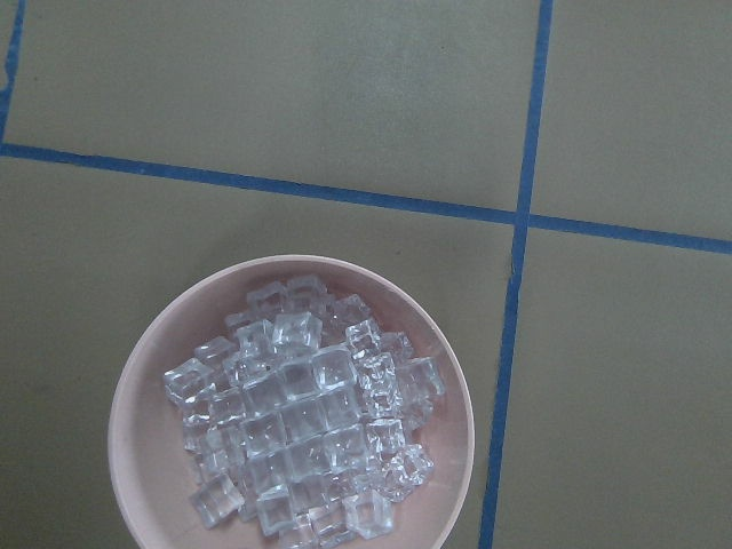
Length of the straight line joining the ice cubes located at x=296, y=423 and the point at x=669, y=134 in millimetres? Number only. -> 355
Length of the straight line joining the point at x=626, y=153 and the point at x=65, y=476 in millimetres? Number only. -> 485
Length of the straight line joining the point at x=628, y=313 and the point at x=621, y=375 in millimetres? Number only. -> 47
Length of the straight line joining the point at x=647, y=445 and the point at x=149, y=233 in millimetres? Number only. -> 406
